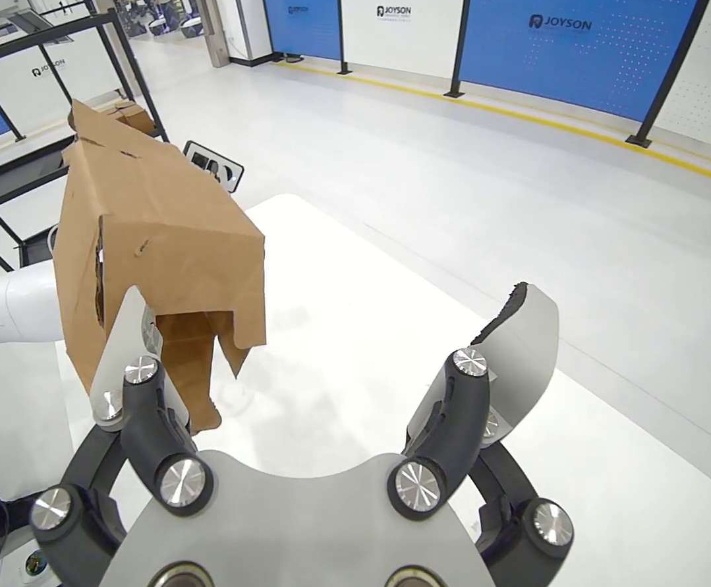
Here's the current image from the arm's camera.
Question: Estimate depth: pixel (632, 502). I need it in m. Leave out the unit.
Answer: 0.37

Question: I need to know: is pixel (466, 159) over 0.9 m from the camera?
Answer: Yes.

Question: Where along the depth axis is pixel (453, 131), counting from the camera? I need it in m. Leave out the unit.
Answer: 2.21

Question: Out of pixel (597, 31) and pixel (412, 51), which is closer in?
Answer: pixel (597, 31)

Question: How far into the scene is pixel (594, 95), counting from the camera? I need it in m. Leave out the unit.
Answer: 2.04

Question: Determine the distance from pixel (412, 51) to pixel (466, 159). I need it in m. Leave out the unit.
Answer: 1.44

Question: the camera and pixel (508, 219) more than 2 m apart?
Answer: No.

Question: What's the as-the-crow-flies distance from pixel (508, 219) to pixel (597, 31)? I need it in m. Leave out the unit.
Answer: 1.44

